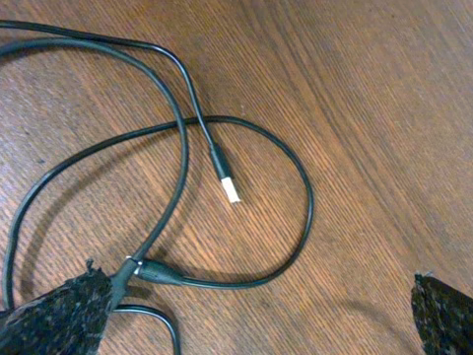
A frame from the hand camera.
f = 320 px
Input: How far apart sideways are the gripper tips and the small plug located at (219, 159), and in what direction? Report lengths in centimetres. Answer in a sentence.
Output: In the left-right direction, the small plug located at (219, 159) is displaced from the claw by 2.6cm left.
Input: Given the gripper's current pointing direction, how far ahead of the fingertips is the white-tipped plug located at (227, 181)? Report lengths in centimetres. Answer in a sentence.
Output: For the fingertips to be even with the white-tipped plug located at (227, 181), the arm must advance 8.1cm.
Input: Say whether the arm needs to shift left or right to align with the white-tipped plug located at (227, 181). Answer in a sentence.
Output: For alignment with the white-tipped plug located at (227, 181), the direction of travel is left.
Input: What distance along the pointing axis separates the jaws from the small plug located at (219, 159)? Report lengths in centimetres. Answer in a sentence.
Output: The forward offset of the small plug located at (219, 159) from the gripper's fingertips along the gripper's axis is 8.7cm.
